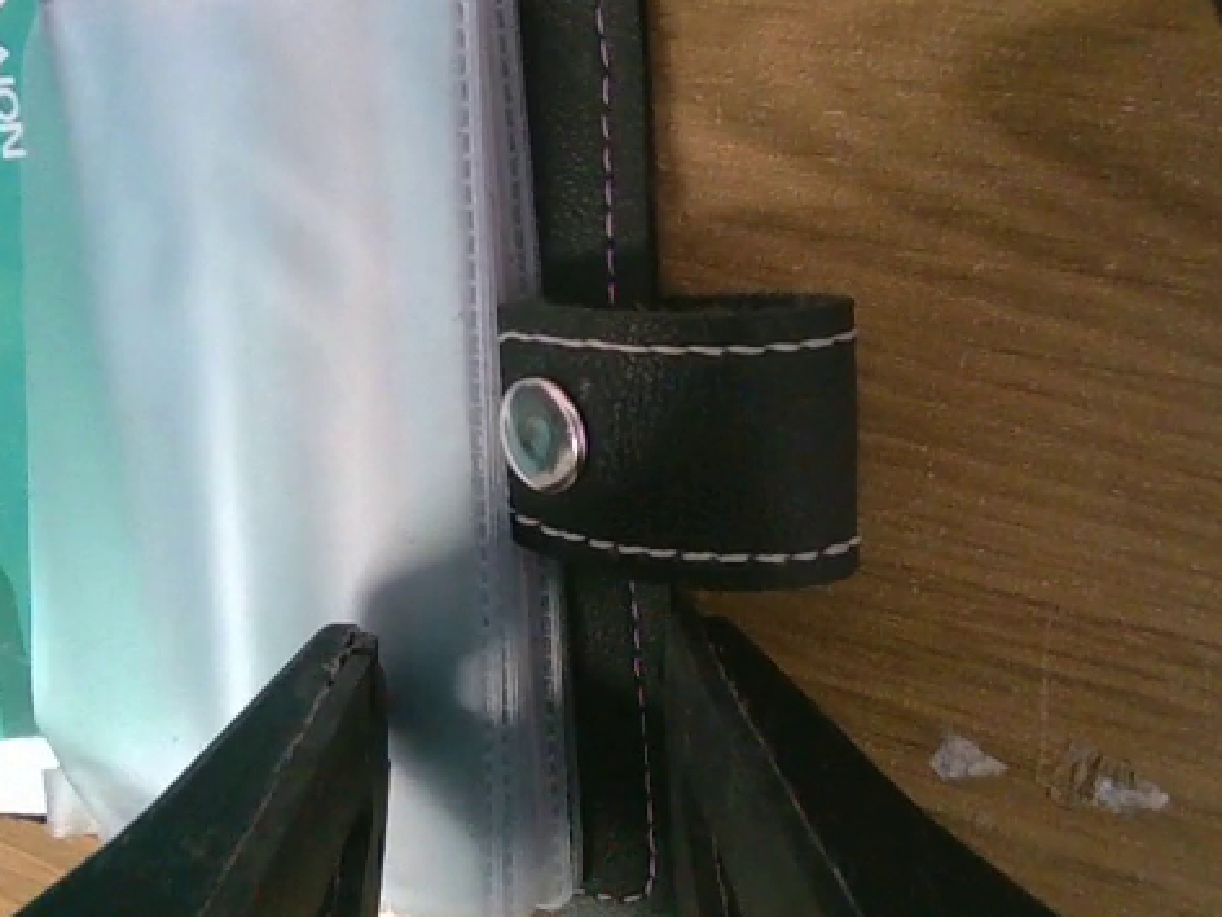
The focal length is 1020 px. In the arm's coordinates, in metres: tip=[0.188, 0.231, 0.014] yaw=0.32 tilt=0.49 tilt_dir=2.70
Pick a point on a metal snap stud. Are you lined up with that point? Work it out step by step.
Metal snap stud: pixel (539, 428)
Where the gripper would land: (529, 678)
Offset right in the image ≈ 0.004 m
Offset up in the image ≈ 0.026 m
Image right, in the arm's axes = (cos(yaw), sin(yaw)) = (cos(0.32), sin(0.32)) = (0.949, 0.315)
Image up, in the arm's axes = (-sin(yaw), cos(yaw)) = (-0.315, 0.949)
Move = offset right × image right + offset up × image up = 0.004 × (0.949, 0.315) + 0.026 × (-0.315, 0.949) = (-0.004, 0.026) m
Target = tip + move = (0.188, 0.231) + (-0.004, 0.026) = (0.184, 0.257) m
Length of the move = √((-0.004)² + 0.026²) = 0.026 m
Lined up (within 0.02 m)? 0.026 ≥ 0.02, so no
